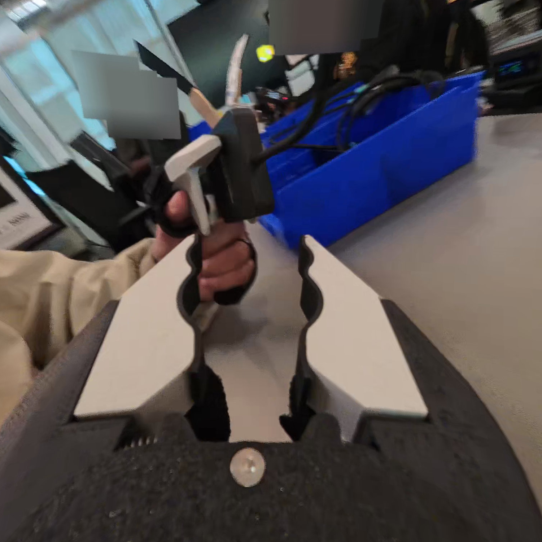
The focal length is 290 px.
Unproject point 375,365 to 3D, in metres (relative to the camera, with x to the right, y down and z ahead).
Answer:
(0.025, 0.023, 0.073)

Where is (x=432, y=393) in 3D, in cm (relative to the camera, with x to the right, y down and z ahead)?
(3.5, 2.7, 6.8)

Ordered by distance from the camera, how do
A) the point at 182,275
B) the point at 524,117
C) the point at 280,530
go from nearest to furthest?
the point at 280,530, the point at 182,275, the point at 524,117

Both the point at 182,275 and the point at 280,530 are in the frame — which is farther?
the point at 182,275

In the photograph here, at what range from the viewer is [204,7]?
303.4cm

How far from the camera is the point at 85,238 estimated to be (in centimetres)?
351.1

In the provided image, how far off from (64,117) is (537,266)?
5.711 metres

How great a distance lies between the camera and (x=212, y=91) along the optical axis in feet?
11.119

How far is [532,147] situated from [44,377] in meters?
0.513

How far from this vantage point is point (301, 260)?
0.127m

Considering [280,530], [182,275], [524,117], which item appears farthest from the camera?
[524,117]

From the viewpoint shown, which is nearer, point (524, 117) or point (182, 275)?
point (182, 275)

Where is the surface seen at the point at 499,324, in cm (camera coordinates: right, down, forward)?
(15.8, 3.7, 21.5)

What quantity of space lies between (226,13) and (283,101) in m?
2.911

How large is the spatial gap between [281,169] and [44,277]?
0.403m

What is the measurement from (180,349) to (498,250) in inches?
11.72

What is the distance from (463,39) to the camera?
1100 millimetres

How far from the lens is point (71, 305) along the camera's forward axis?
0.347m

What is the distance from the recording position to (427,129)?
0.360 metres

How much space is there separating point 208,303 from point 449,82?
1.398 feet

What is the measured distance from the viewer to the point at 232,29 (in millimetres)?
3158

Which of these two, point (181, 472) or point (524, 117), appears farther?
point (524, 117)

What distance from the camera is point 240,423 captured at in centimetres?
23.7
